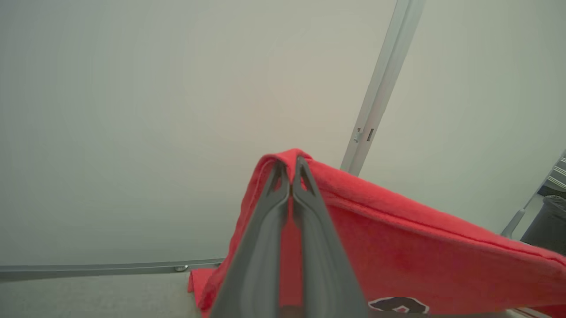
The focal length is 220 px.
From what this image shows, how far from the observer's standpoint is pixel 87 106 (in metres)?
0.37

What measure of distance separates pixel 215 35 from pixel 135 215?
1.371 feet

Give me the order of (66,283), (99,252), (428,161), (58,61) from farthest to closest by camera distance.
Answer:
(428,161)
(99,252)
(58,61)
(66,283)

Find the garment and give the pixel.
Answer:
(424, 260)

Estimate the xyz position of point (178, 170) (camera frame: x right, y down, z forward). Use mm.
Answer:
(-220, 40, 458)

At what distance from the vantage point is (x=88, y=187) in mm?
426

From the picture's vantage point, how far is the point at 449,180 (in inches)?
27.11

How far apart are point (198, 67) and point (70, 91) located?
0.721ft

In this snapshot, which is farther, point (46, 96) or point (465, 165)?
point (465, 165)

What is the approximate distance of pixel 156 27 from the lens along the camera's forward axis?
1.139ft

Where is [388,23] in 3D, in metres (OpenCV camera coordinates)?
(0.219, -0.264, 0.435)

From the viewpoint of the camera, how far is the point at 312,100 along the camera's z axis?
18.27 inches

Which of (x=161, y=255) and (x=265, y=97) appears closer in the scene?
(x=265, y=97)

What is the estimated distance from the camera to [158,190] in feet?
1.52

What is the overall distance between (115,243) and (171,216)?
148 mm

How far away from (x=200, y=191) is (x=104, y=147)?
8.03 inches

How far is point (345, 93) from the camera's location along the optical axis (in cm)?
47.6

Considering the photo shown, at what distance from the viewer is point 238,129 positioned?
0.45m
